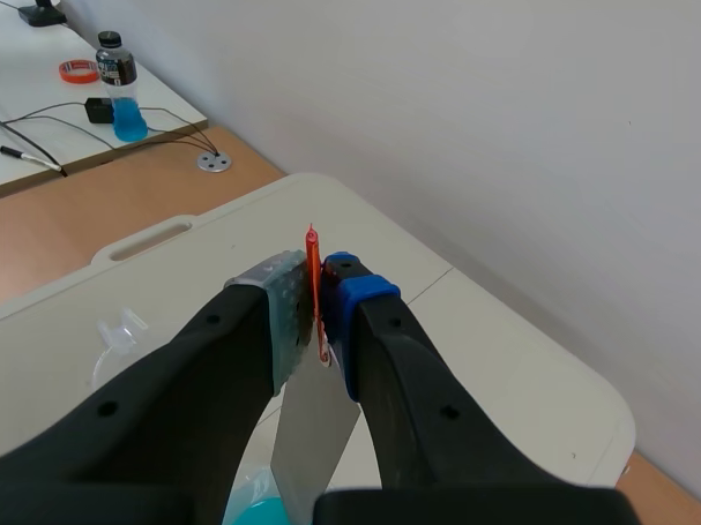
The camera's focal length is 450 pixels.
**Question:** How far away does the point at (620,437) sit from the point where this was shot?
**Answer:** 46.2 centimetres.

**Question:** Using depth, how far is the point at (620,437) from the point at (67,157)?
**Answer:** 106.4 centimetres

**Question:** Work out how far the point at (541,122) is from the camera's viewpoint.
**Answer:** It's about 56.4 centimetres away.

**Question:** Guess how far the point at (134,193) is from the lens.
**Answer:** Its depth is about 91.1 centimetres.

